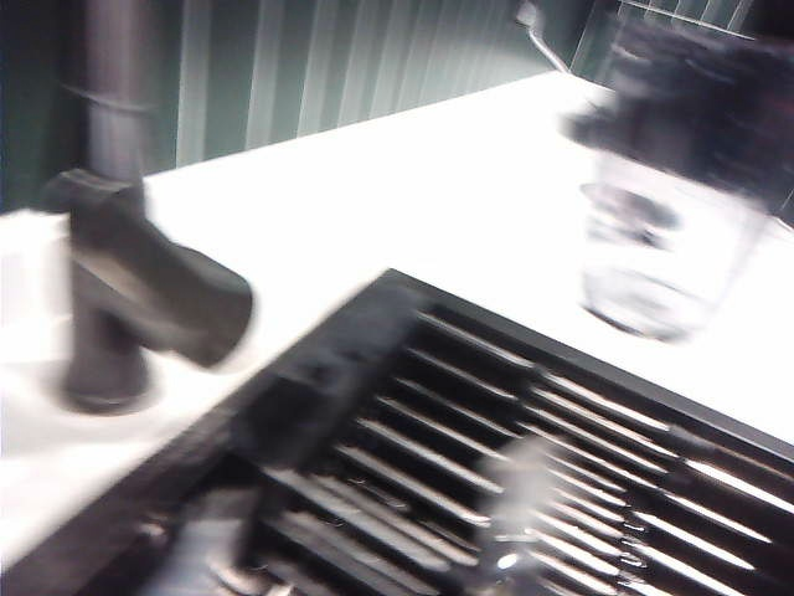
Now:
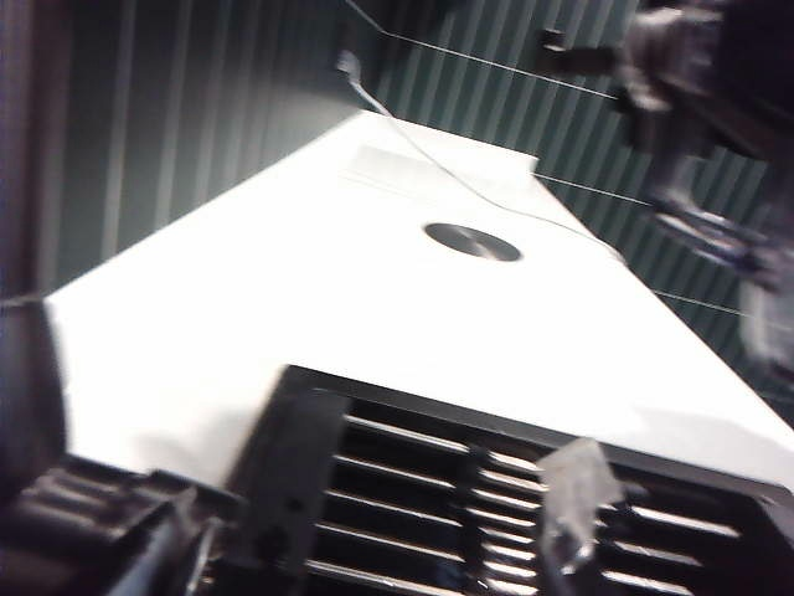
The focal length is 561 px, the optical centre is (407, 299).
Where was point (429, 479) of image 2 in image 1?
[487, 387]
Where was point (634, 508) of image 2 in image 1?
[692, 459]
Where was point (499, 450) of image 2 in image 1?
[560, 374]
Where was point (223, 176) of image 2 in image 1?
[376, 109]
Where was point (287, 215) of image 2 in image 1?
[438, 157]
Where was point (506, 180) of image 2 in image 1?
hidden
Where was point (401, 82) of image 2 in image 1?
[600, 43]
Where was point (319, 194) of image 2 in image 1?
[478, 143]
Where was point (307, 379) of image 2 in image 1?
[401, 280]
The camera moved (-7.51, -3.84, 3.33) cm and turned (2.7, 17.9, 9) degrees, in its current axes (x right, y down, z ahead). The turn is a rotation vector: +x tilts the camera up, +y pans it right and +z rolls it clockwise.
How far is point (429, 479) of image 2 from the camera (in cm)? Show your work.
Match in image 1: (487, 387)
Lens distortion: small
With the camera's turn undone = (487, 387) rotated by (-2.7, -17.9, -9) degrees = (326, 415)
Parallax in x = 326 − 429 = -103 px
Pixels from centre = 326 − 407 = -81 px
Depth = (focal length × move right − pixels from centre × move ahead) / parallax = (561 × (-7.51) − (-81) × 3.33) / (-103) = (-4213.11 − (-269.73)) / (-103) = -3943.38 / (-103) = 38.3 cm
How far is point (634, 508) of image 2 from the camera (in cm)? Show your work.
Match in image 1: (692, 459)
Lens distortion: small
With the camera's turn undone = (692, 459) rotated by (-2.7, -17.9, -9) degrees = (520, 440)
Parallax in x = 520 − 634 = -114 px
Pixels from centre = 520 − 407 = 113 px
Depth = (focal length × move right − pixels from centre × move ahead) / parallax = (561 × (-7.51) − 113 × 3.33) / (-114) = (-4213.11 − 376.29) / (-114) = -4589.4 / (-114) = 40.3 cm
